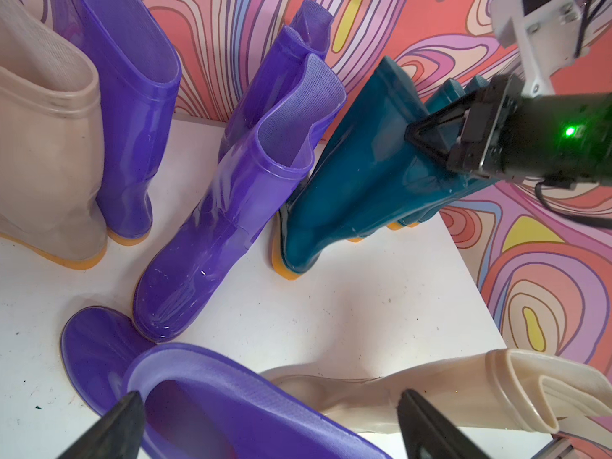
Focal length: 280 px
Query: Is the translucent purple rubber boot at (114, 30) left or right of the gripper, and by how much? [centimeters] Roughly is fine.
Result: 11 cm left
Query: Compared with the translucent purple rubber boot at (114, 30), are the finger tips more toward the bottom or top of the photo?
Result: Bottom
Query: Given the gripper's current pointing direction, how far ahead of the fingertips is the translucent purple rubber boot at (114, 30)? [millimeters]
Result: About 176 mm
